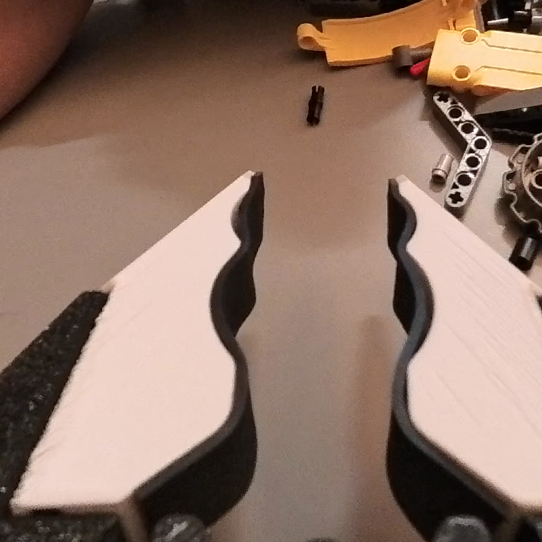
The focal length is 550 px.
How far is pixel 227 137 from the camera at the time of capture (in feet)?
0.717

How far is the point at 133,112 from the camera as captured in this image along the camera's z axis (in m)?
0.236

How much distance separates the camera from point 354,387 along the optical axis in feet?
0.551

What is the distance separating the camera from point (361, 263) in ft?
0.602

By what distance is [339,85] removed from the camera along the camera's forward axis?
0.216 meters
